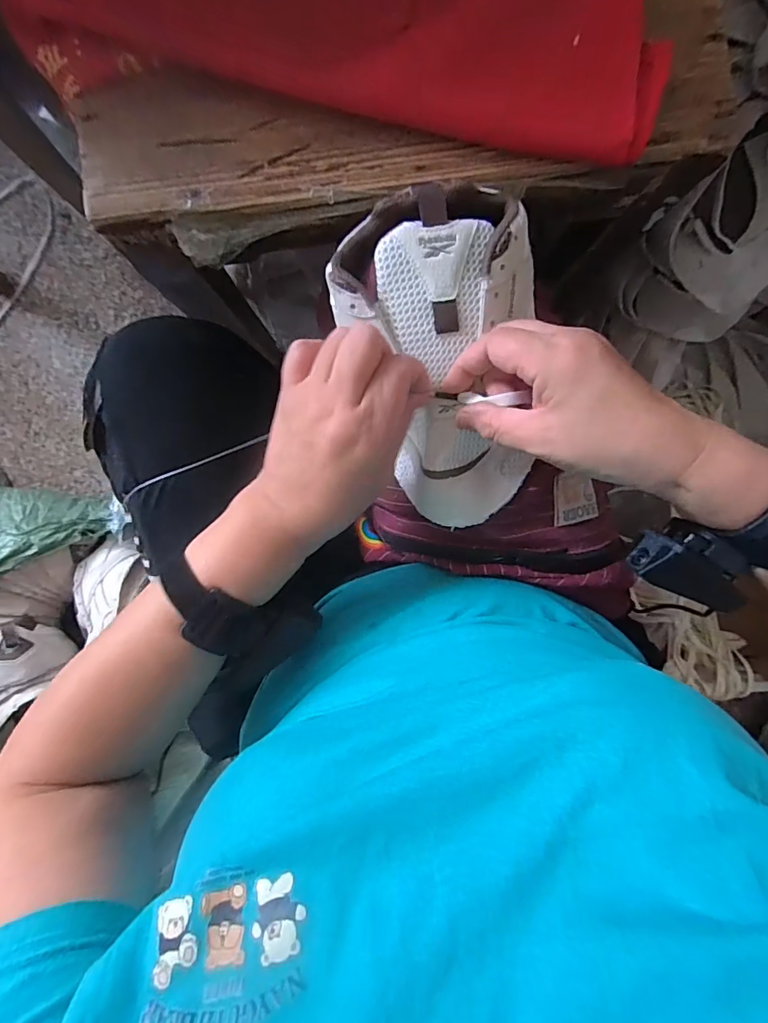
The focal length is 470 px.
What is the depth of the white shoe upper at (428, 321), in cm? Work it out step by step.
Endpoints: (424, 185), (441, 527)
Physical size: about 23.3 cm
Size in pixels = sqrt((441 - 424)^2 + (527 - 185)^2) = 342 px
Distance from the camera = focal length * physical size / size in pixels = 470 * 23.3 / 342 = 32.0 cm
